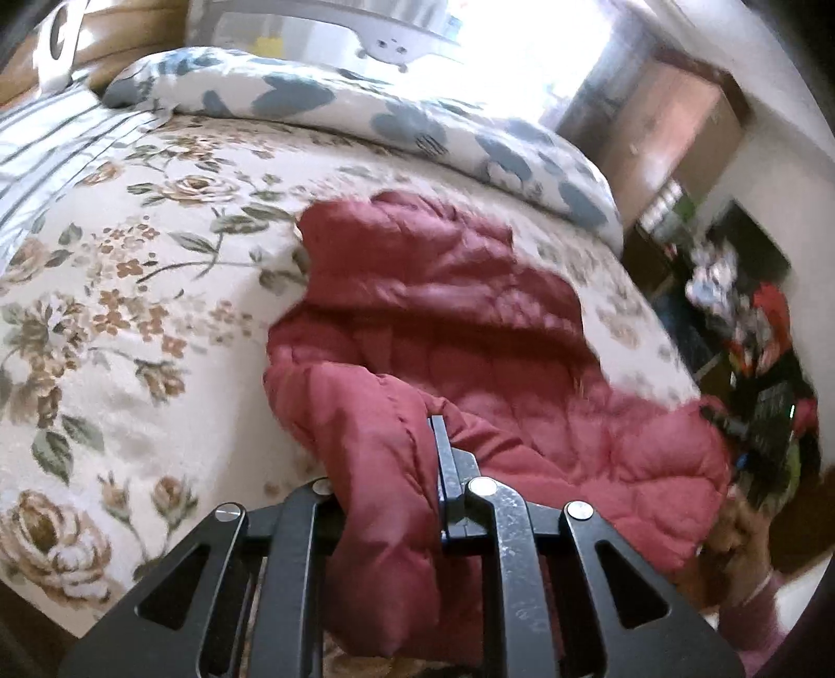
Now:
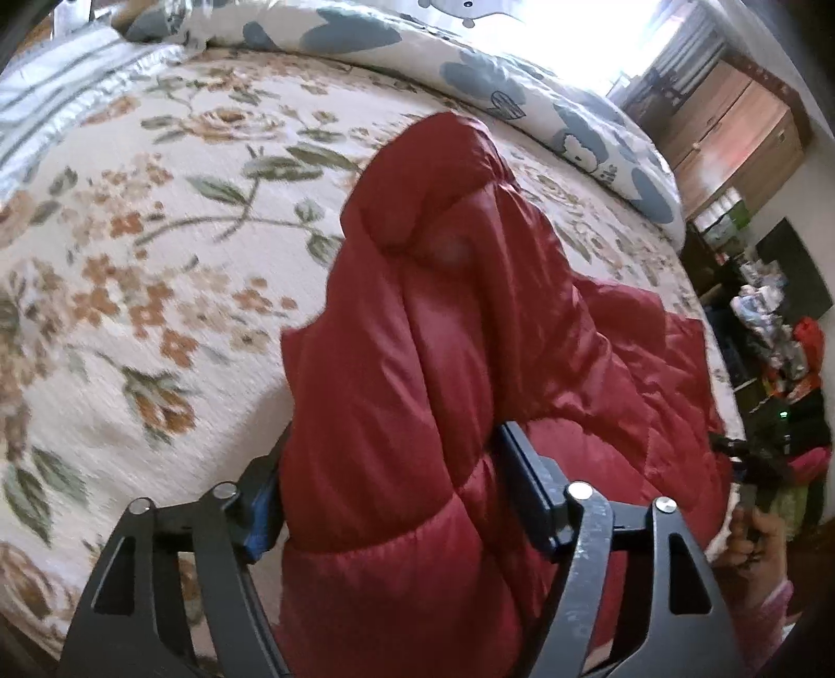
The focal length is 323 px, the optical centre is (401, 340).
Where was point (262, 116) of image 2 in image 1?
[222, 182]
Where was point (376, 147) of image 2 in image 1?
[311, 201]
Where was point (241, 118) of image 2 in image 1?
[206, 184]
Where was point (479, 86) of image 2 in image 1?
[405, 132]
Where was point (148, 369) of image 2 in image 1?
[153, 360]
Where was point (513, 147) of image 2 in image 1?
[435, 182]
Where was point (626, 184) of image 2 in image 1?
[553, 198]
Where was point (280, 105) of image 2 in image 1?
[236, 172]
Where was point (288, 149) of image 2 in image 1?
[243, 209]
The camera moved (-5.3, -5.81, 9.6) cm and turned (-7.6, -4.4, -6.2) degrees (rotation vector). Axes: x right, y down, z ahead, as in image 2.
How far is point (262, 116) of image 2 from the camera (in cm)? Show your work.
Match in image 1: (222, 182)
Lens distortion: too large to triangulate
Depth by eye ≈ 33.1 cm
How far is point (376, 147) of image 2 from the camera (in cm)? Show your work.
Match in image 1: (311, 201)
Lens distortion: too large to triangulate
Depth by eye ≈ 37.6 cm
